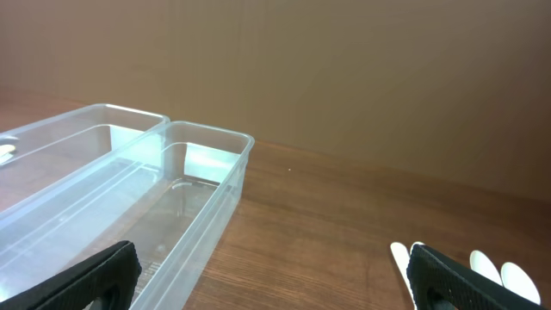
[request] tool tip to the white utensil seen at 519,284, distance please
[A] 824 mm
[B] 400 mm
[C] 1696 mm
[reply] [B] 400 mm
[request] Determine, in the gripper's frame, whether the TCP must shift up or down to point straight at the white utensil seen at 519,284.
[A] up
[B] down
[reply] [B] down
